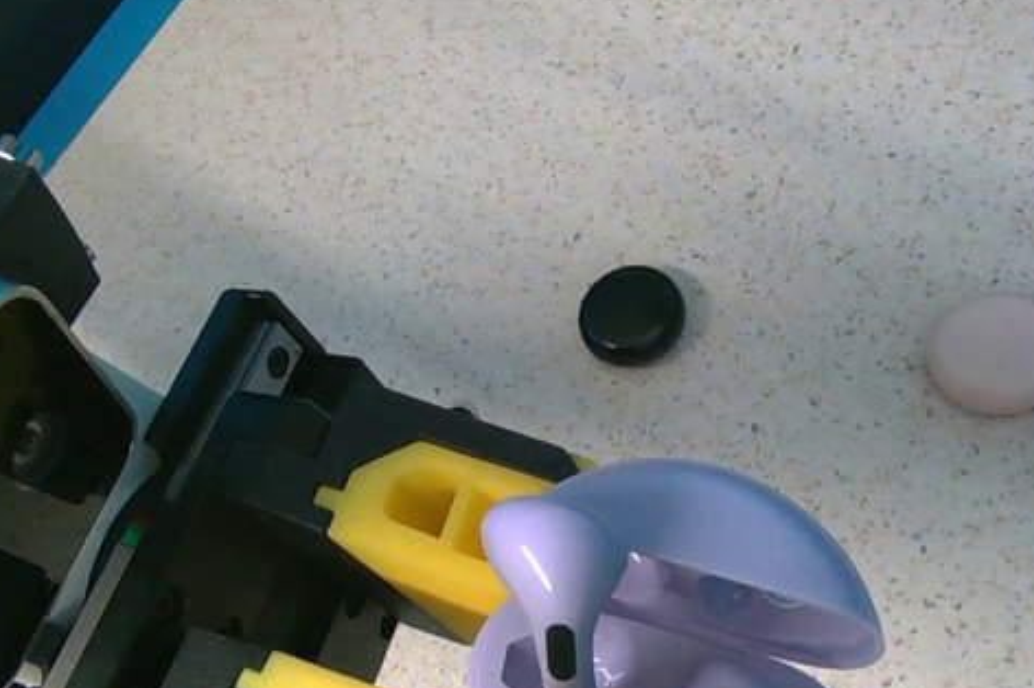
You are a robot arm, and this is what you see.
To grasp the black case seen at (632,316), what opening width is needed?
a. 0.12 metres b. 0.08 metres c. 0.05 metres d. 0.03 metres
c. 0.05 metres
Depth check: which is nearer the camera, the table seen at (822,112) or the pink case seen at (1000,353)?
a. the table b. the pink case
b. the pink case
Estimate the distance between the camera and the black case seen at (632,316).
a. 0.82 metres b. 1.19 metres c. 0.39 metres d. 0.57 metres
c. 0.39 metres
